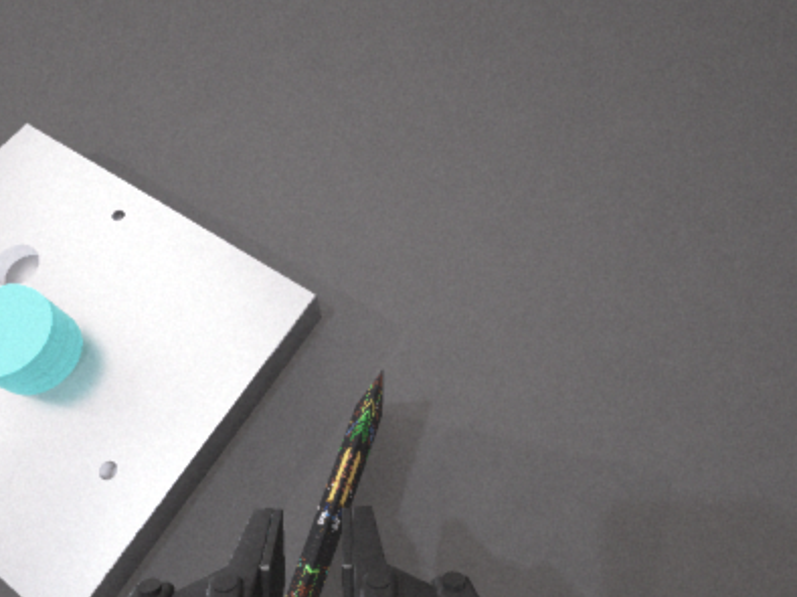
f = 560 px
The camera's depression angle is 65°.
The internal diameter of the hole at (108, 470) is 0.8 cm.
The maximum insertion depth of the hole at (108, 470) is 1.0 cm.
